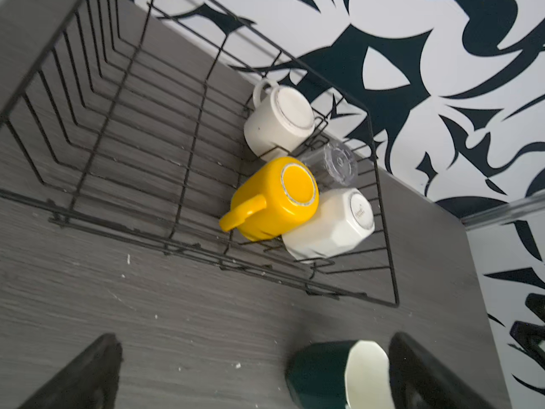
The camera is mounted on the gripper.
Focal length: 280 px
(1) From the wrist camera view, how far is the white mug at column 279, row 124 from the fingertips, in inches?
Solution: 12.8 in
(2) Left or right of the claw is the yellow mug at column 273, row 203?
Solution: right
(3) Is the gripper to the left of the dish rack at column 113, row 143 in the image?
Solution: no
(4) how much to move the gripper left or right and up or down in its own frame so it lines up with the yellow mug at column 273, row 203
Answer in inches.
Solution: right: 1.0 in; down: 2.4 in
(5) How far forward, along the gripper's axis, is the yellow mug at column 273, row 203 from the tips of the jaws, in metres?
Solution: 0.205 m
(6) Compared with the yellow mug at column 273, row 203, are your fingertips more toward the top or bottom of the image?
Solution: bottom
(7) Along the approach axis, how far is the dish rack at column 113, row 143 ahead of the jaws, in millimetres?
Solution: 278 mm
